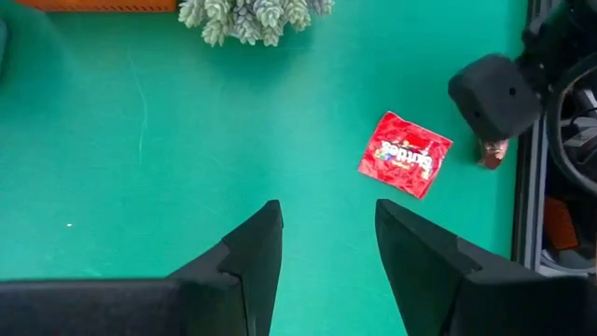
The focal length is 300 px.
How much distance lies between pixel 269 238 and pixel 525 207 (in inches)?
14.83

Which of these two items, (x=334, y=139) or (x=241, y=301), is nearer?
(x=241, y=301)

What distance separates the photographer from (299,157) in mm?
319

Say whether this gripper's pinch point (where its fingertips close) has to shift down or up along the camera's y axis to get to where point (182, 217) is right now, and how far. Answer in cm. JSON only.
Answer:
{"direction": "down", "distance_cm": 3.4}

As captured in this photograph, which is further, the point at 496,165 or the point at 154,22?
the point at 496,165

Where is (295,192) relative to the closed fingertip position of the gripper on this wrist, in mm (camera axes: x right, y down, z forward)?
(-12, 9, 210)

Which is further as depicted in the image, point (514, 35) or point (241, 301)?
point (514, 35)

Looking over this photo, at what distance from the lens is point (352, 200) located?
327 millimetres

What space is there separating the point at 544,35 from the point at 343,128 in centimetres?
17.9

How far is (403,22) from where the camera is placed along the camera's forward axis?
0.33 metres

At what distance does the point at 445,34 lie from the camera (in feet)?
1.11

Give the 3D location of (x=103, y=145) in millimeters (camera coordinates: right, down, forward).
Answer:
(-191, -21, 295)

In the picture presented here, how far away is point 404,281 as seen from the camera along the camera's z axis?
0.272 ft

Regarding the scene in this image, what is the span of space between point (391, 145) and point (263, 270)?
28.2cm

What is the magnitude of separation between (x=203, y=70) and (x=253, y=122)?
0.07 m

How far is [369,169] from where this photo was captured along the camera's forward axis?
0.33m

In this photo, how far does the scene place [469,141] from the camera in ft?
1.12

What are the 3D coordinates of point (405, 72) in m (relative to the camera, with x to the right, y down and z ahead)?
(0.120, -0.104, 0.333)

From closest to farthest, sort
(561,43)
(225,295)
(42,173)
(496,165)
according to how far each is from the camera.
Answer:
(225,295)
(561,43)
(42,173)
(496,165)

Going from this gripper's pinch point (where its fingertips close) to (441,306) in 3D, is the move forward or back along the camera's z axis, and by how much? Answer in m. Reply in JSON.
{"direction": "back", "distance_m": 0.043}

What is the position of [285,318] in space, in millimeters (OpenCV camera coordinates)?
(-12, 161, 319)

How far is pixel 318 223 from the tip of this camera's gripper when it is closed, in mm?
218

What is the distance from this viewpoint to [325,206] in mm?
323

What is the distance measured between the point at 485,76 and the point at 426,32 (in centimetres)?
14.0

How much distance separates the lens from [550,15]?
8.68 inches

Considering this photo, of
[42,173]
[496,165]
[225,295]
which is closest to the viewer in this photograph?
[225,295]

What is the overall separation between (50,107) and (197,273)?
1.073 ft
